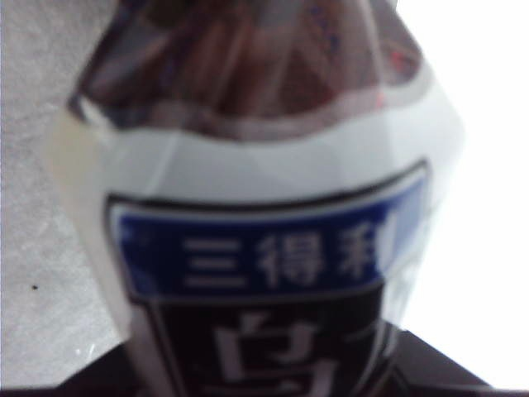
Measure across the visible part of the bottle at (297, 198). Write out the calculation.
Physical size: about 23.2 cm
Opposite edges: (63, 198), (440, 198)
Size in the image = 440 - 63 = 377 px
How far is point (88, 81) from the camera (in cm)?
19.5
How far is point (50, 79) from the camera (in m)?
0.197
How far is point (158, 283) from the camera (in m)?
0.235
